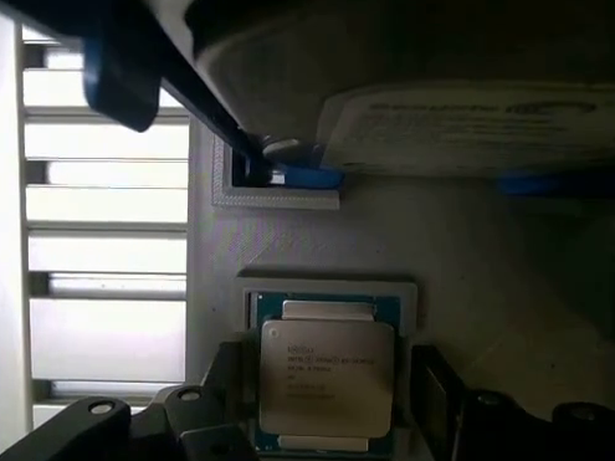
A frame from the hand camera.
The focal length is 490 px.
<question>I need the actual distance from the cpu at (x=326, y=378) to the spot at pixel (x=401, y=301), not the on-screen one. A rough figure will do. Write numbers in words.</question>
<answer>Thirty-four millimetres</answer>
<question>What's the camera's distance to the cpu at (x=326, y=378)? A rough figure will do. Write numbers in words.</question>
<answer>One hundred fifty-three millimetres</answer>
<question>Is it more than 100 millimetres from the camera to the spot at pixel (x=136, y=368)? (Y/N)</question>
<answer>Y</answer>
<question>depth of the spot at pixel (x=184, y=280)
A rough figure will do. Write numbers in words.</question>
<answer>One hundred seventy-one millimetres</answer>
